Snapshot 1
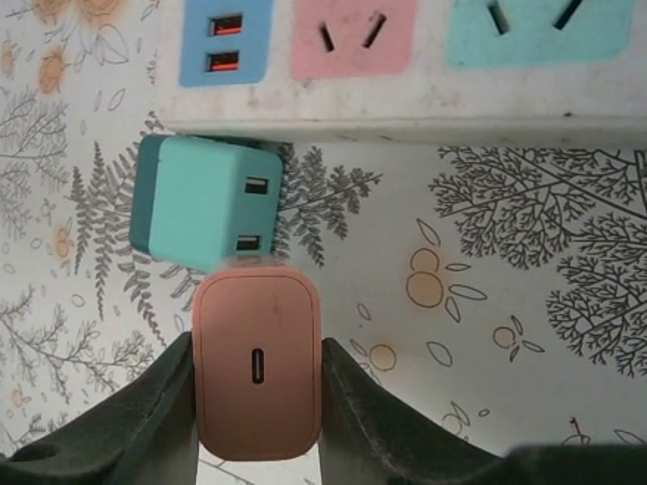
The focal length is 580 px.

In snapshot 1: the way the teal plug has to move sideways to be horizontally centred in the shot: right.
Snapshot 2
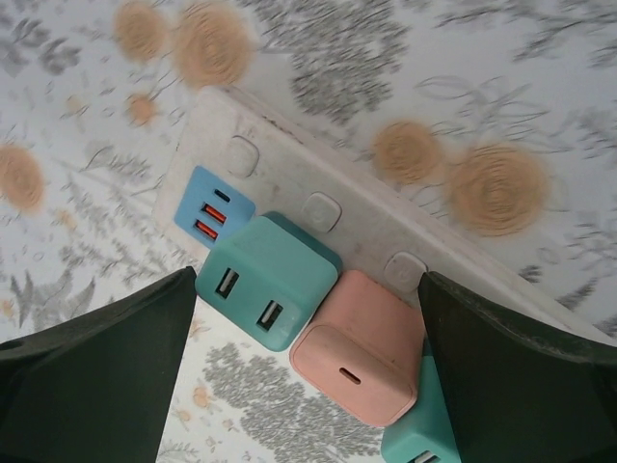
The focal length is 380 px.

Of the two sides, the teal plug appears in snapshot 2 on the right.
